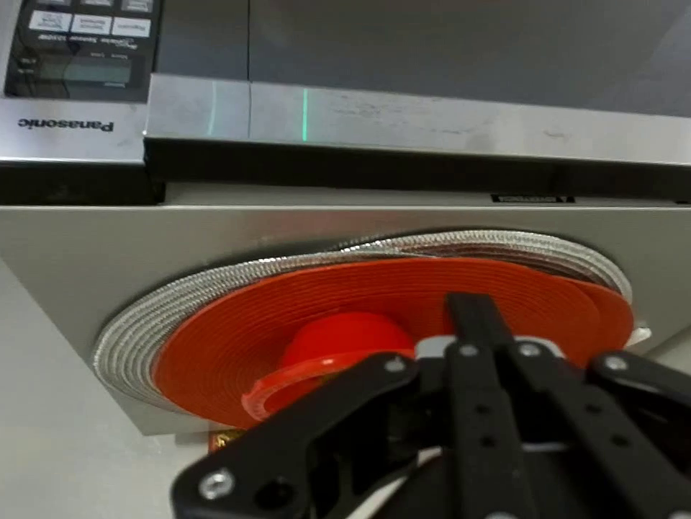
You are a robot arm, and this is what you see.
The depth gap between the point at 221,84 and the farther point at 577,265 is 0.090 m.
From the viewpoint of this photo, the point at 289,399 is 0.338 m away.
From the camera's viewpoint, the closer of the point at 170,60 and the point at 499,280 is the point at 170,60.
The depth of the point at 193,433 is 0.675 m.
